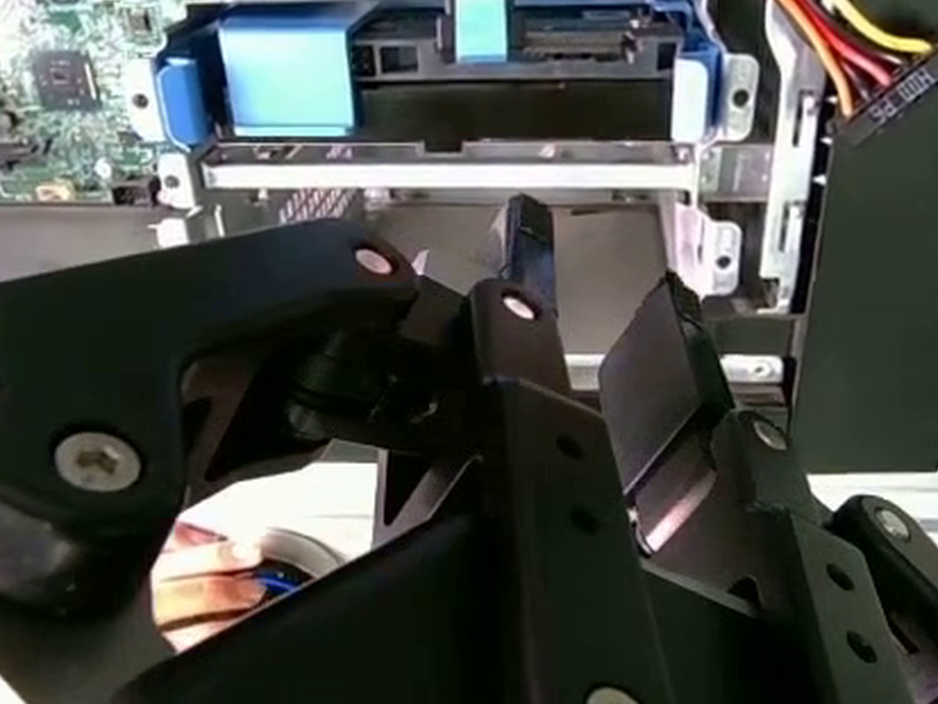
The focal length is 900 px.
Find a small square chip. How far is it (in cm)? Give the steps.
Position in the image: (62, 71)
Opposite edges: (62, 50), (70, 111)
Span in pixels = √((70 - 62)² + (111 - 50)²) = 62 px
Real span ≈ 2.2 cm
Distance from the camera = focal length · real span / span in pixels = 900 · 2.2 / 62 = 31.9 cm
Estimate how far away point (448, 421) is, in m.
0.114
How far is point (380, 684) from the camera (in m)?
0.067
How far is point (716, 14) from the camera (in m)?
0.188
